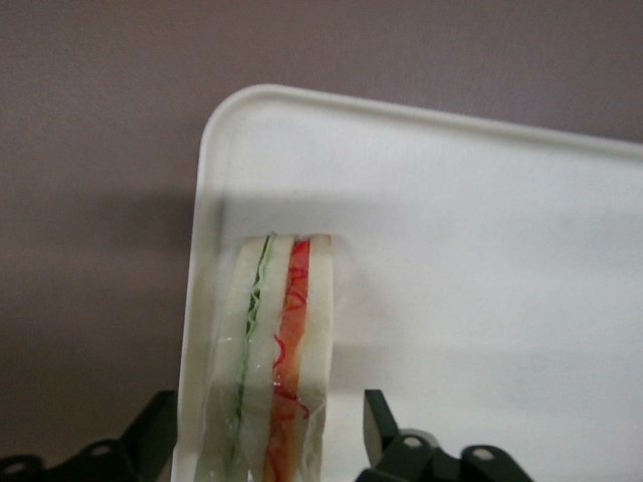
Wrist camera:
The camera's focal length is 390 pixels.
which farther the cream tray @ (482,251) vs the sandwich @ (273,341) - the cream tray
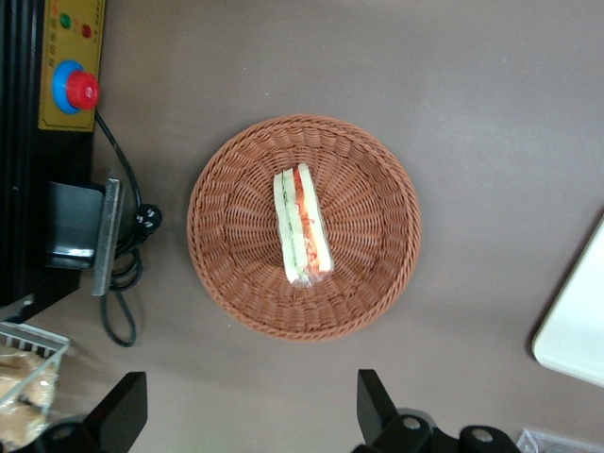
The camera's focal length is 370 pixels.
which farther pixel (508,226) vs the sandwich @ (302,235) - pixel (508,226)
